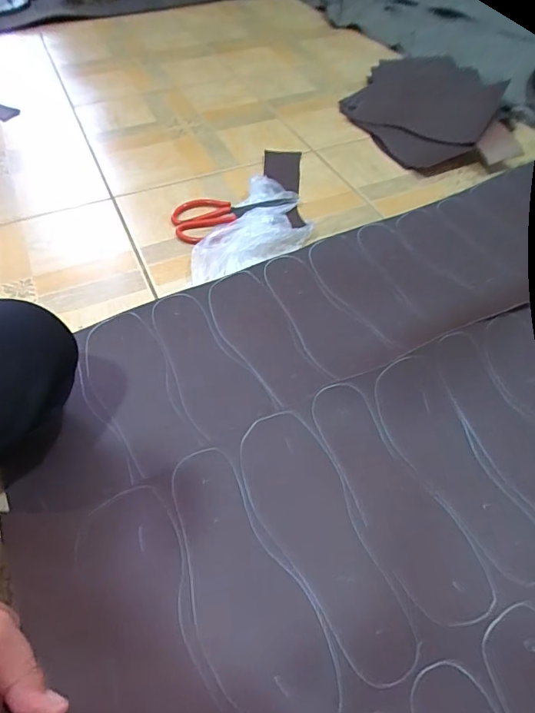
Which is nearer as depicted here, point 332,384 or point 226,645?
point 226,645

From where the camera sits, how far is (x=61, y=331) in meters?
0.446

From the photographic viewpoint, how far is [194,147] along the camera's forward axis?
0.865 metres

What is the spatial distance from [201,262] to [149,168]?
313 mm

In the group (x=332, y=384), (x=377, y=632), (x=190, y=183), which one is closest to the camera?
(x=377, y=632)

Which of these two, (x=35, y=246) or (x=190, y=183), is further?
(x=190, y=183)

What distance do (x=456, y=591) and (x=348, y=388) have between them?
213 mm

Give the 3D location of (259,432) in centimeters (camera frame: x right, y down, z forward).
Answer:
(-0.9, 8.0, 47.1)

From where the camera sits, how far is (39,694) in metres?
0.243

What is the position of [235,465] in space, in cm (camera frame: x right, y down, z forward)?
(-3.2, 11.2, 45.2)

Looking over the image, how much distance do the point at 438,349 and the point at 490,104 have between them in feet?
1.903

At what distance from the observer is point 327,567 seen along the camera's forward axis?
14.84 inches

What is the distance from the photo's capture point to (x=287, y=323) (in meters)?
0.586

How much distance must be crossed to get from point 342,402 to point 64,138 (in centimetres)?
110.1

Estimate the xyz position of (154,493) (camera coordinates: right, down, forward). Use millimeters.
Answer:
(-115, 139, 449)

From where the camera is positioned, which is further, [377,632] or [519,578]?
[519,578]

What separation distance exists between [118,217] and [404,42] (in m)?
0.902

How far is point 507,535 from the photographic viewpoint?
0.425m

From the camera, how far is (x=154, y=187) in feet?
2.613

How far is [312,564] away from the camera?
1.248 feet

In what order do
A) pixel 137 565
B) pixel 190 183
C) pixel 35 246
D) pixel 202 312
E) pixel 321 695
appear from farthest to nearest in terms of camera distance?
pixel 190 183, pixel 35 246, pixel 202 312, pixel 137 565, pixel 321 695

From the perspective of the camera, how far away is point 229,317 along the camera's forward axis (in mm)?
589

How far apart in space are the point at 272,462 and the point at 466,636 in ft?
0.713
